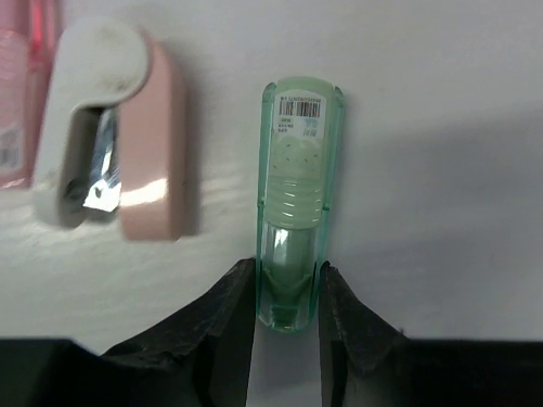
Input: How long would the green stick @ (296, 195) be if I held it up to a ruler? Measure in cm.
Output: 8.6 cm
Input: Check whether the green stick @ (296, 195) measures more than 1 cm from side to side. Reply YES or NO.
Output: YES
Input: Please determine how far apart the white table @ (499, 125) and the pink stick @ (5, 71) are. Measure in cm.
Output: 16.5 cm
